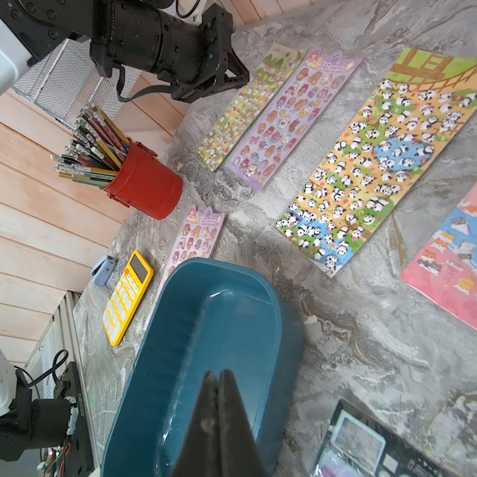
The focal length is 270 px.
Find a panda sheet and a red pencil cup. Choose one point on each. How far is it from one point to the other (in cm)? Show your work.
Panda sheet: at (432, 91), depth ≈ 25.6 cm
Red pencil cup: at (146, 187), depth ≈ 45.8 cm
Gap in the image plane ≈ 33.3 cm
Depth gap = 45.8 − 25.6 = 20.2 cm
Total distance = √(gap in the image plane² + depth gap²) = √(33.3² + 20.2²) = 38.9 cm
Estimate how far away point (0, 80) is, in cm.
21.3
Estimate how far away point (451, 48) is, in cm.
25.9
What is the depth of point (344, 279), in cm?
24.8
